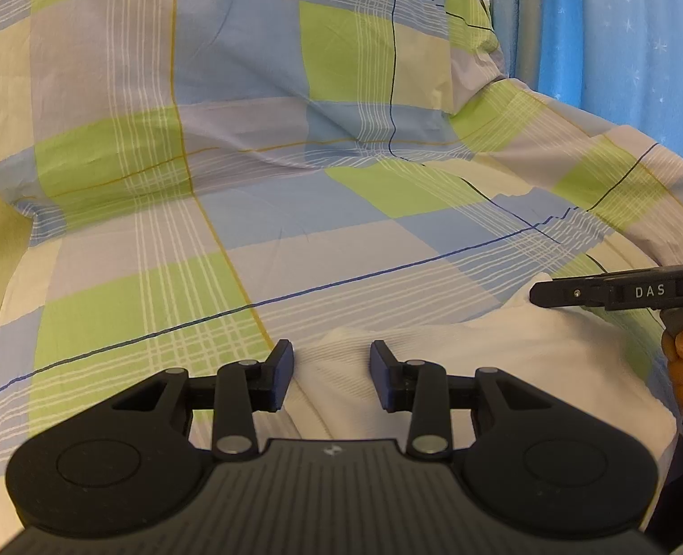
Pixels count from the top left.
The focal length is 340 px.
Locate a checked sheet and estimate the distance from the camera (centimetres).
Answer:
(294,233), 30.1 cm
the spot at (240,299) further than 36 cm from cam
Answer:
no
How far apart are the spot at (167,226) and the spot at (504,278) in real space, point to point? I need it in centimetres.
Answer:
approx. 32.2 cm
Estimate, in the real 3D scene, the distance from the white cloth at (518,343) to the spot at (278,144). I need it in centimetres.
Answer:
approx. 35.2 cm
